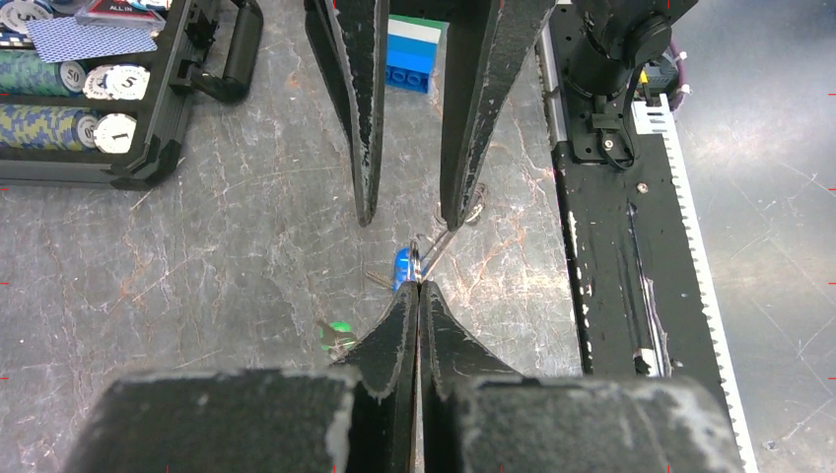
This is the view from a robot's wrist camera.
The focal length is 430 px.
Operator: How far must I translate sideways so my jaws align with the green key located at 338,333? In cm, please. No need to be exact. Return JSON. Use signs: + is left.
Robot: {"left_cm": 7}
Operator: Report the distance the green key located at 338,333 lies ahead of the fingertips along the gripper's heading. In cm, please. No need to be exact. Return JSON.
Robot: {"result_cm": 9}
